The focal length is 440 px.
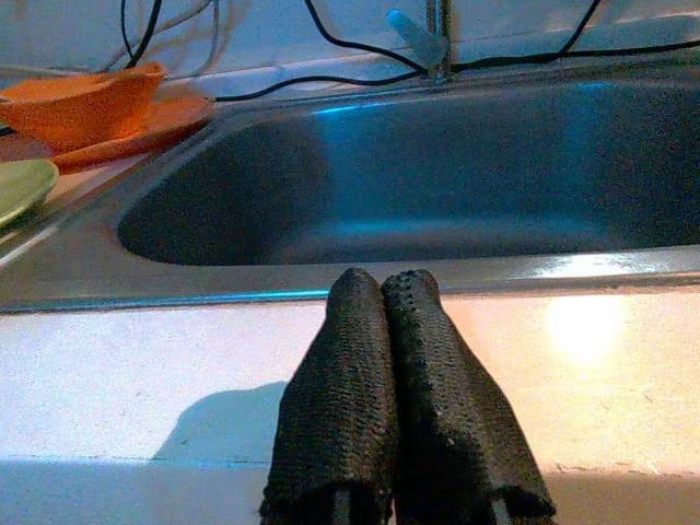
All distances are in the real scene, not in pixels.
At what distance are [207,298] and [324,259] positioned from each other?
342mm

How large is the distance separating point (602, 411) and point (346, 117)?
0.430m

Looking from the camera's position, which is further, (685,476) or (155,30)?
(155,30)

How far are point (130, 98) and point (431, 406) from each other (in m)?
0.455

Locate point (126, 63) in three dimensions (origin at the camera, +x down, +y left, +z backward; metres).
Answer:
(-0.240, 0.284, -0.542)

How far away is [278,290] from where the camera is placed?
6.21 inches

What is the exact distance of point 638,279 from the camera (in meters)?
0.135

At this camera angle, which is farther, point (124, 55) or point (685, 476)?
point (124, 55)

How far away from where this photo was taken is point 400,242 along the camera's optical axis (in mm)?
508

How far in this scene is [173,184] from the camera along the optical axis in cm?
34.7

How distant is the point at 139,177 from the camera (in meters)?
0.337

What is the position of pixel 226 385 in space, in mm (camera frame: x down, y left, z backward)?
(37, 36, -123)

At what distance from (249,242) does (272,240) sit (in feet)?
0.128

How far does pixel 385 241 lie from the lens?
512 millimetres

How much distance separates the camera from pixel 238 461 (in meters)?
0.102

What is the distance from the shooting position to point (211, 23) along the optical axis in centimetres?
53.4

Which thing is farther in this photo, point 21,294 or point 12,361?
point 21,294

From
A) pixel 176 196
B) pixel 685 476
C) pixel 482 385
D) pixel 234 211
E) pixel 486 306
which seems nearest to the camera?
pixel 482 385

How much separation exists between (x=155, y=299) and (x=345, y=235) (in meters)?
0.362

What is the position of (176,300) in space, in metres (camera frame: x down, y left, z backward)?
(0.017, 0.066, -0.162)

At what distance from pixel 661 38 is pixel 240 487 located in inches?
23.88

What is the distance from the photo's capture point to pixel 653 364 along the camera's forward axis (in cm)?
10.9

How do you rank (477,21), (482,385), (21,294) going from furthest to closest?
(477,21) → (21,294) → (482,385)
